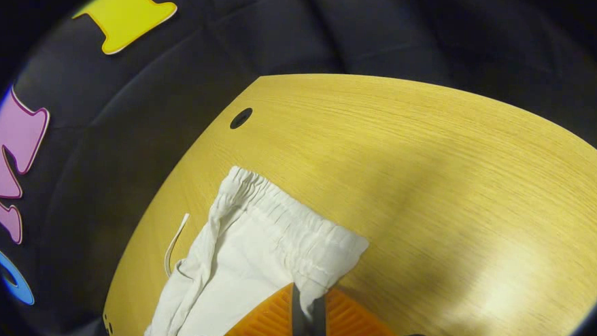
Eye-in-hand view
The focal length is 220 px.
> i need the depth for pixel <335, 32>
(Unit: centimetres)
42.1 centimeters.
> The trousers located at <226, 276> — depth (centimetres)?
16.8 centimeters.
> closer to camera: pixel <248, 230> or the thin drawstring located at <183, 222>?
Pixel <248, 230>.
> With pixel <155, 133> as zero, what's the depth of pixel <195, 124> (centimetres)?
6.8 centimeters.
